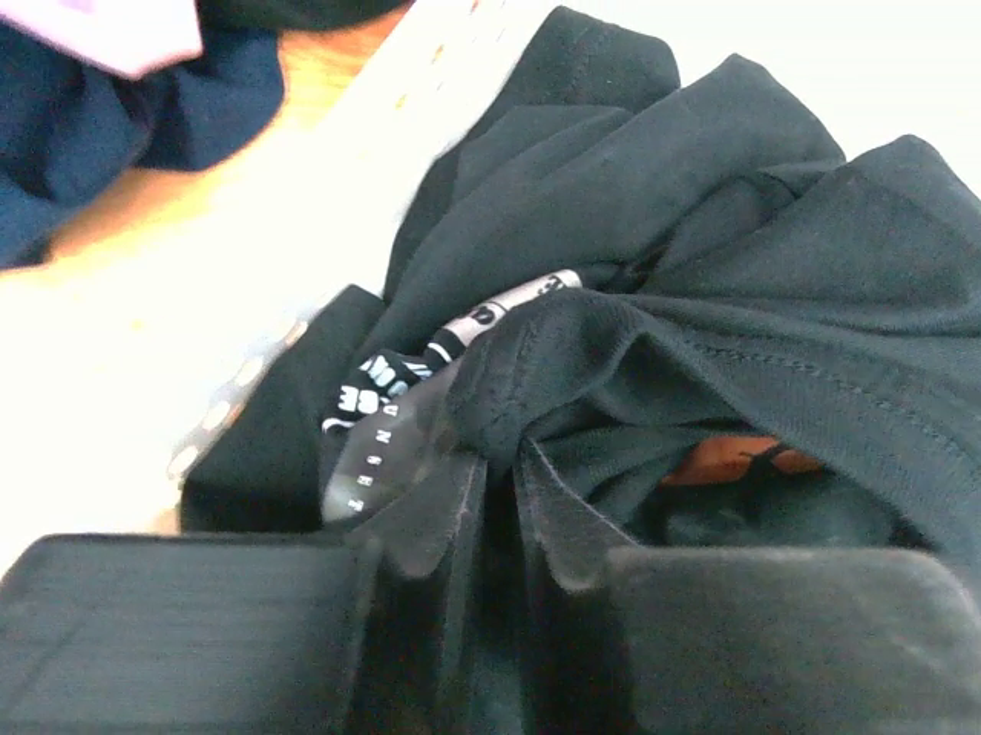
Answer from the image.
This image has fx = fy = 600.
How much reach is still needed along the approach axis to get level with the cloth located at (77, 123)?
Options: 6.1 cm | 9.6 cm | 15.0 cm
6.1 cm
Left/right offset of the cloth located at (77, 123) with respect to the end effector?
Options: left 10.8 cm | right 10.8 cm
left 10.8 cm
